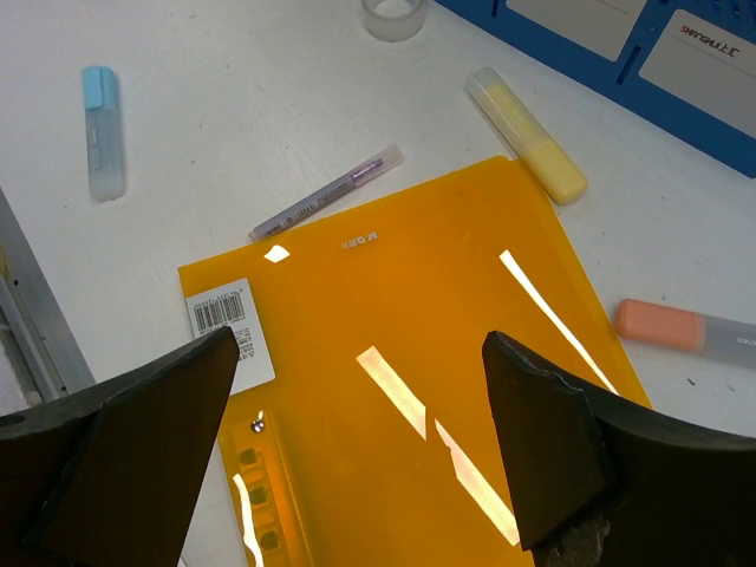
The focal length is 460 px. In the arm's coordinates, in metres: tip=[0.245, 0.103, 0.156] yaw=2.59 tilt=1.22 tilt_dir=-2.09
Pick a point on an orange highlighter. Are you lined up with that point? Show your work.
Orange highlighter: pixel (706, 336)
Where the gripper would land if lowered vertically: (385, 393)
Error right in the image: about 0.185 m
Error up in the image: about 0.029 m
Image right, in the arm's axes = (cos(yaw), sin(yaw)) = (cos(2.59), sin(2.59)) = (-0.852, 0.524)
Image up, in the arm's axes = (-sin(yaw), cos(yaw)) = (-0.524, -0.852)
Move = error right * image right + error up * image up = 0.185 * (-0.852, 0.524) + 0.029 * (-0.524, -0.852) = (-0.173, 0.072) m
Goal = tip + move = (0.245, 0.103) + (-0.173, 0.072) = (0.072, 0.175) m
Distance to move = sqrt((-0.173)^2 + 0.072^2) = 0.187 m
Lined up (within 0.02 m)? 0.187 >= 0.02, so no
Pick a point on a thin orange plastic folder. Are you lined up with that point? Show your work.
Thin orange plastic folder: pixel (363, 460)
Where the gripper would land if lowered vertically: (385, 393)
Error right in the image: about -0.013 m
Error up in the image: about -0.038 m
Image right, in the arm's axes = (cos(yaw), sin(yaw)) = (cos(2.59), sin(2.59)) = (-0.852, 0.524)
Image up, in the arm's axes = (-sin(yaw), cos(yaw)) = (-0.524, -0.852)
Move = error right * image right + error up * image up = -0.013 * (-0.852, 0.524) + (-0.038) * (-0.524, -0.852) = (0.031, 0.026) m
Goal = tip + move = (0.245, 0.103) + (0.031, 0.026) = (0.276, 0.129) m
Distance to move = sqrt(0.031^2 + 0.026^2) = 0.040 m
Lined up (within 0.02 m)? 0.040 >= 0.02, so no
